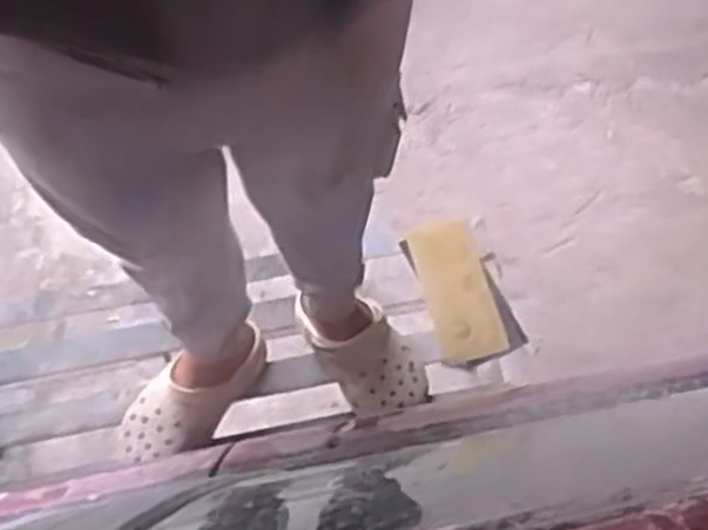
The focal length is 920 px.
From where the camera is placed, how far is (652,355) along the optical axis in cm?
205.4

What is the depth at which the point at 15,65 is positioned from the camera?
0.67m

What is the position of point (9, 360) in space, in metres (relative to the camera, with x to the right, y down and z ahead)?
(-0.485, 0.138, 1.374)

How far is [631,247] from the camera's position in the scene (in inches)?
87.29

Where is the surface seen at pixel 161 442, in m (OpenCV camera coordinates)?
(-0.245, 0.231, 1.219)

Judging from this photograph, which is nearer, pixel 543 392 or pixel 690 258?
pixel 543 392

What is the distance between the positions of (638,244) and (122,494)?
1.62 meters

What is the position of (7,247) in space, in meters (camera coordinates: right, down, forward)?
(-0.844, -0.039, 2.383)

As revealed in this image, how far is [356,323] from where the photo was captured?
126.5 centimetres

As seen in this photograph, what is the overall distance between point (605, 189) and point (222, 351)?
1.36m

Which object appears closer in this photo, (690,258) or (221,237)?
(221,237)

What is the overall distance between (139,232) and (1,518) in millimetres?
315

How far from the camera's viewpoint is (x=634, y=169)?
232.9cm

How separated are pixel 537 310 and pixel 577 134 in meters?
0.55

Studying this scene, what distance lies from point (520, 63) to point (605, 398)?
1.75m

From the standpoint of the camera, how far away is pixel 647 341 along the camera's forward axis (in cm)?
205.4

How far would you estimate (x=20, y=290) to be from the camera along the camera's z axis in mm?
2334

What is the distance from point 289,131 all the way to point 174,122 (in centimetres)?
9.2

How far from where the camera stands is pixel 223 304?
44.89 inches

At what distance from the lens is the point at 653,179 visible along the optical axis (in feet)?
7.63

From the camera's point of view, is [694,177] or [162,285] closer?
[162,285]
